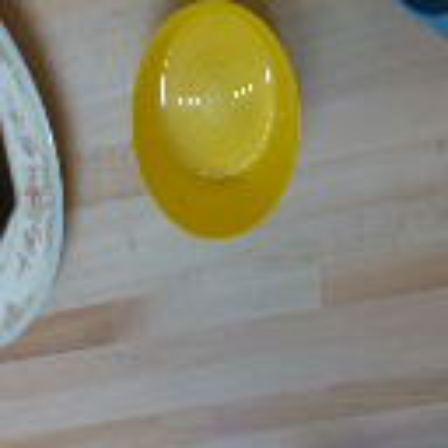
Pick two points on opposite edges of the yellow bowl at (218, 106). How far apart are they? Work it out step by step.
Physical size ≈ 12.2 cm
Edge pixels: (134, 120), (299, 120)
Apparent size = 299 - 134 = 165 px
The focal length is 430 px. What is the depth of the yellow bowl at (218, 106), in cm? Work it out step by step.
Distance = focal length × physical size / apparent size = 430 × 12.2 / 165 = 31.8 cm
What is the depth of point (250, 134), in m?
0.35
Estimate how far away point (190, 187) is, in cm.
35.1
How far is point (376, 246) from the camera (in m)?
0.38
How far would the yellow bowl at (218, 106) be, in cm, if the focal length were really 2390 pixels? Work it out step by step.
Distance = focal length × physical size / apparent size = 2390 × 12.2 / 165 = 176.7 cm
